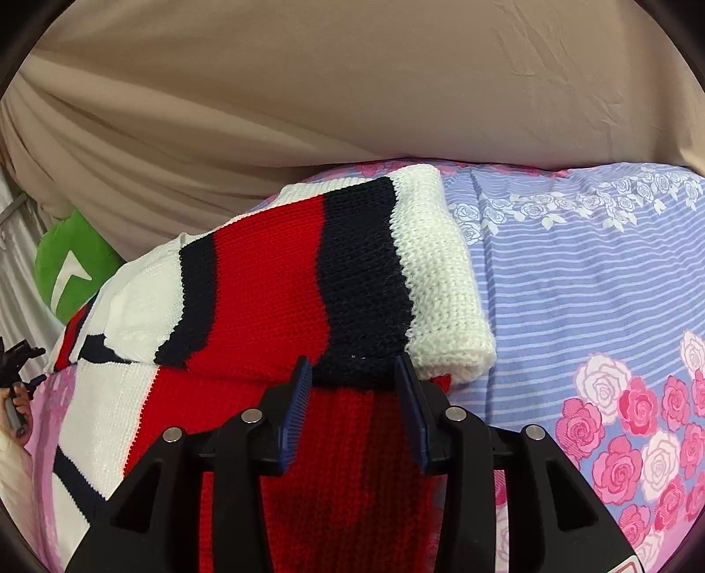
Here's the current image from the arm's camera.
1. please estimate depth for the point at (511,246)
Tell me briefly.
161 mm from the camera.
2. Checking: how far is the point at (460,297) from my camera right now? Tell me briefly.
112 mm or so.
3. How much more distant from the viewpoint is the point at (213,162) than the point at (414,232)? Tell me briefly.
Looks like 152 mm.
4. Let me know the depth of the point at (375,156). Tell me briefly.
Approximately 257 mm.
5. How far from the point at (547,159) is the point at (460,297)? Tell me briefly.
My estimate is 236 mm.
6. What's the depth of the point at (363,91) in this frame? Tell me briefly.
The point at (363,91) sits about 184 mm away.
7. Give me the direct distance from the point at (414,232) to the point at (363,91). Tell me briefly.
Close to 149 mm.
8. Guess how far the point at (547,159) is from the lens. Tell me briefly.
203 mm from the camera.
